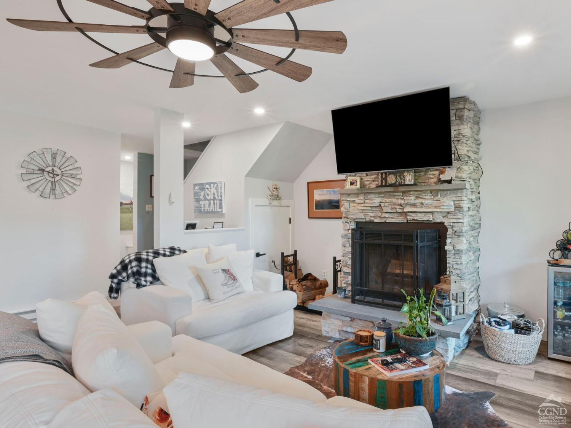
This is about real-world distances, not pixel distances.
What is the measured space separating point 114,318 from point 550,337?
11.4ft

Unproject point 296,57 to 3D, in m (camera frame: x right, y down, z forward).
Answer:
(0.08, -1.15, 2.48)

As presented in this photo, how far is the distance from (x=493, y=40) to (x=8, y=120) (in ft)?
15.4

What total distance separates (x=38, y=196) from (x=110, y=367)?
3.83m

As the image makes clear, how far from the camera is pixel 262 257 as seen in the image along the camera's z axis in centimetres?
489

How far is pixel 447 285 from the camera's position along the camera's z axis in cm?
302

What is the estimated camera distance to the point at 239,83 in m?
2.20

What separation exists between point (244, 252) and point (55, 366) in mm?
2619

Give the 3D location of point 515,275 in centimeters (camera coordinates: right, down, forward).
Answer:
(238, 64, 352)

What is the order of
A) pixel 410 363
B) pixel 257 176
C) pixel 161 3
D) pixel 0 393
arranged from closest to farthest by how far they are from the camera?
pixel 0 393 < pixel 161 3 < pixel 410 363 < pixel 257 176

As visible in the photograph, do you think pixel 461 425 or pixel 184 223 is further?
pixel 184 223

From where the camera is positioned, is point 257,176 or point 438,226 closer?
point 438,226

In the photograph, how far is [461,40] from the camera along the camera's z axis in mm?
2219

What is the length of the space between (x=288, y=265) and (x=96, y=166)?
117 inches

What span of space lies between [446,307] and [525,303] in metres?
1.20

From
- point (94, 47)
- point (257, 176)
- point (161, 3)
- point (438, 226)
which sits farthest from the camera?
point (257, 176)

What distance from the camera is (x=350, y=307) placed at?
3383mm

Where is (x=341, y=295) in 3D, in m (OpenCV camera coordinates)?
(0.61, 0.90, 3.74)

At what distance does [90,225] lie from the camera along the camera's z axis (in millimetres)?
4488

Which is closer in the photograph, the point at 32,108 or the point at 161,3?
the point at 161,3

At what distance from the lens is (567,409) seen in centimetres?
220

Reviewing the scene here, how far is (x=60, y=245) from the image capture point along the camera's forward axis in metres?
4.21

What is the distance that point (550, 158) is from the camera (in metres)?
3.34
